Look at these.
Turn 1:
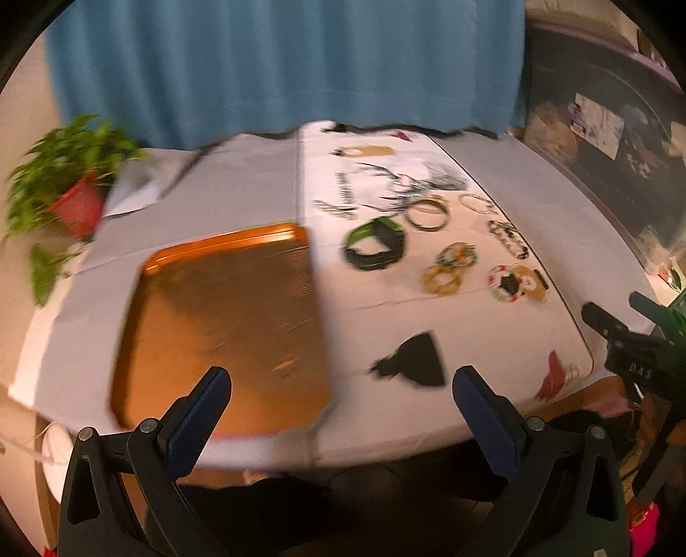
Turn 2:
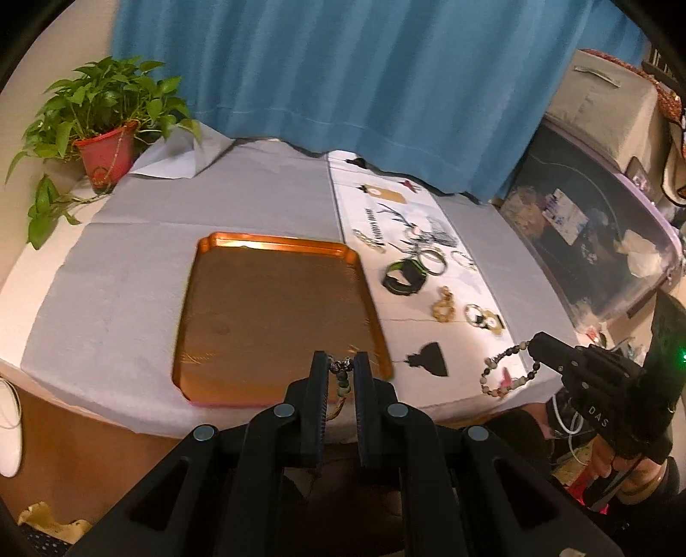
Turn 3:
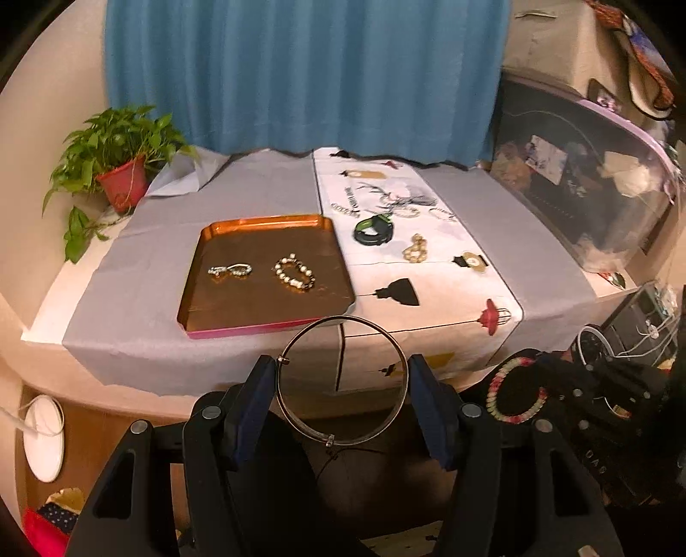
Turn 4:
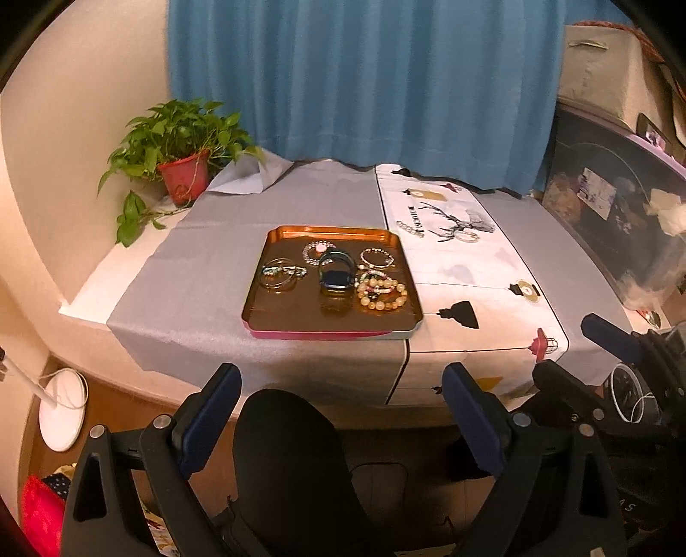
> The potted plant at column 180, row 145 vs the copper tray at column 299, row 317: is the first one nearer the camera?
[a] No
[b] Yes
a
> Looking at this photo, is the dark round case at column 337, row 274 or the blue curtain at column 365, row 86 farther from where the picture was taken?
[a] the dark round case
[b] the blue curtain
b
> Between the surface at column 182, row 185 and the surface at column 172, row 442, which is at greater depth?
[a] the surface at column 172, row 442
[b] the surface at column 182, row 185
b
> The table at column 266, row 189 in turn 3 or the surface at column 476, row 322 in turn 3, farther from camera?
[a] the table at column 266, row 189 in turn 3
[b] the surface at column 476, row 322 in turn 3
a
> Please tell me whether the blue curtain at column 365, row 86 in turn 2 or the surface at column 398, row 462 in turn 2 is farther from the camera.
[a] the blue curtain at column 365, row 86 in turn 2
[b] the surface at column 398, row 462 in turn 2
a
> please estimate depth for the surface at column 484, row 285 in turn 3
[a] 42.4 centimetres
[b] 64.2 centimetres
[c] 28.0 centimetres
a
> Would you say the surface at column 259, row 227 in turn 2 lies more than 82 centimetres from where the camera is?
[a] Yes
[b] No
b
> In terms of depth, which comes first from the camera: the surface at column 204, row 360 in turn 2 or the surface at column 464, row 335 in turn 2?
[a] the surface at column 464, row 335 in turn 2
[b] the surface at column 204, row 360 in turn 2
b
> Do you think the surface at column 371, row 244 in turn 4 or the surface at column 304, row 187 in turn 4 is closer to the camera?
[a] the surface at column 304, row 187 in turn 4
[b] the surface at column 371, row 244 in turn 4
b
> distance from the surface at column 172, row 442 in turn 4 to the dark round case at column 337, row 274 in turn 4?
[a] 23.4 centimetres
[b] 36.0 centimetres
b
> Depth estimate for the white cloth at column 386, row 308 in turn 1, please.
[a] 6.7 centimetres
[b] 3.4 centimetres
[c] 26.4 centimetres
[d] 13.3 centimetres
c
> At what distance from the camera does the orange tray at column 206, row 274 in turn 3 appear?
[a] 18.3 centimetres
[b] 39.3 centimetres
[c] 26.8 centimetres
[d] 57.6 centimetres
b
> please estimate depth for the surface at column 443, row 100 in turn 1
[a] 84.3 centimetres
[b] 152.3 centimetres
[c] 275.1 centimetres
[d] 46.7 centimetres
d
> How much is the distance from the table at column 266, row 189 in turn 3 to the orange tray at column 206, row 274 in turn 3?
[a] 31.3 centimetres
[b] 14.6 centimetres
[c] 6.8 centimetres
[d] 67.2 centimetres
a
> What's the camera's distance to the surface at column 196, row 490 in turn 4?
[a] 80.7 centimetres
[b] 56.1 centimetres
b
